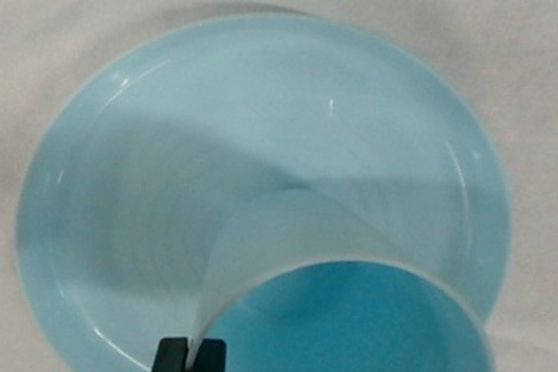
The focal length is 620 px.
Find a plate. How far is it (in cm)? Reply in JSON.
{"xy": [146, 190], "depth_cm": 23.9}
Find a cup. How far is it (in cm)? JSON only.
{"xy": [352, 355], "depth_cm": 21.3}
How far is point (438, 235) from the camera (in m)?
0.245
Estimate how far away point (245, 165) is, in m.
0.235
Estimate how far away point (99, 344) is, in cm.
26.5
